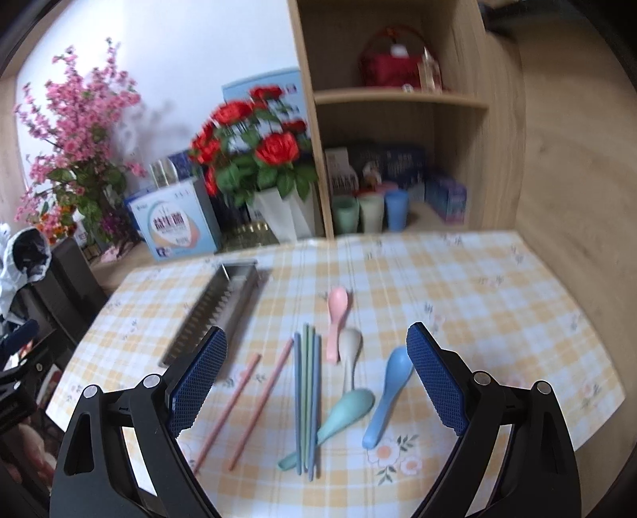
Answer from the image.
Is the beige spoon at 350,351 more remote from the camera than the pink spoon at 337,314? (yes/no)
no
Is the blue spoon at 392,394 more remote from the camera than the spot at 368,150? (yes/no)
no
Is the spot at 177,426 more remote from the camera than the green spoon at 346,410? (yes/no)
no
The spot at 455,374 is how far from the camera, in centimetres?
7.1 cm
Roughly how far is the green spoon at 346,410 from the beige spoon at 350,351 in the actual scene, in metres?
0.096 m
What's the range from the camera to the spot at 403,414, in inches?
10.0 in
